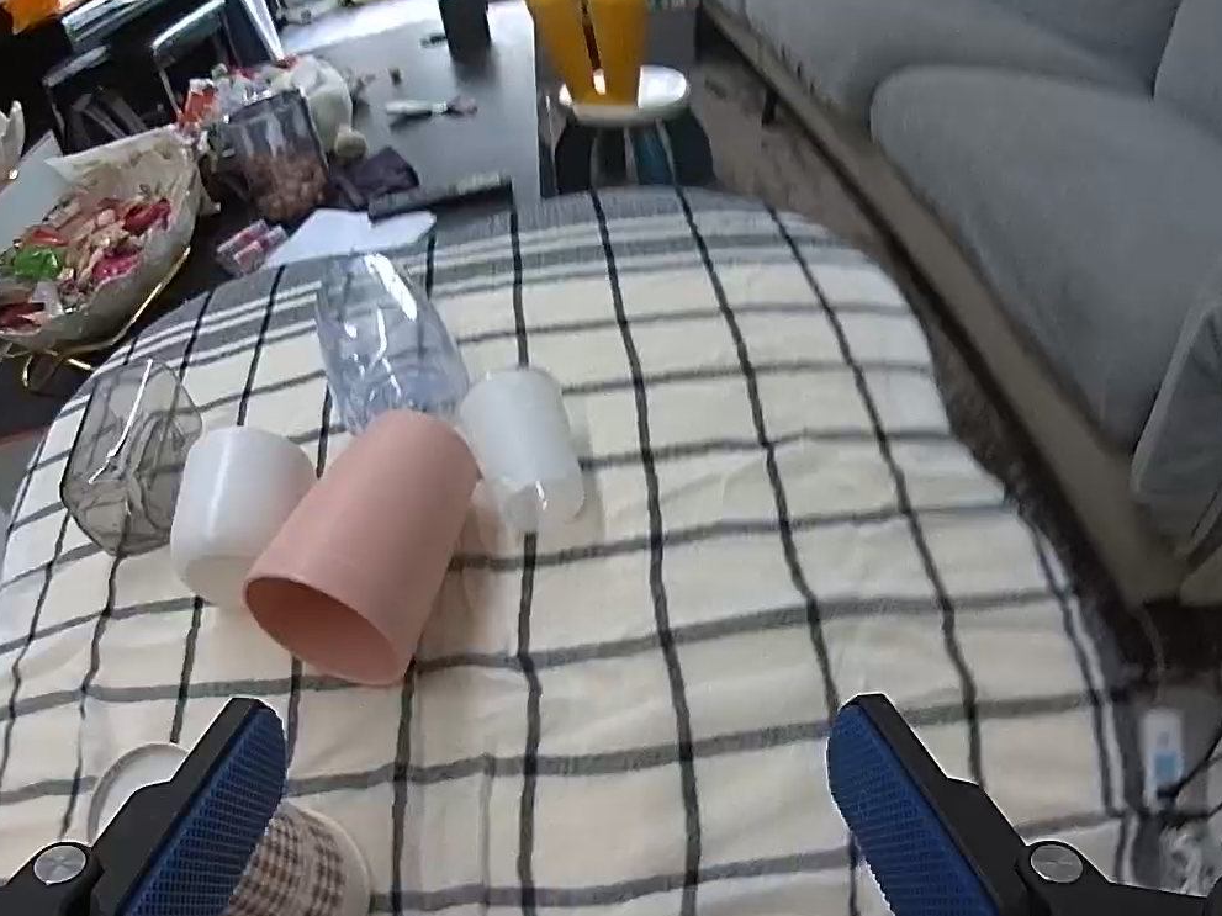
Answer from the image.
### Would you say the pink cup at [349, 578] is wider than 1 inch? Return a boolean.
True

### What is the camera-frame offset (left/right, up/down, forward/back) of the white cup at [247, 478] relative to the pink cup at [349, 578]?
2.5 inches left, 1.5 inches up and 2.1 inches forward

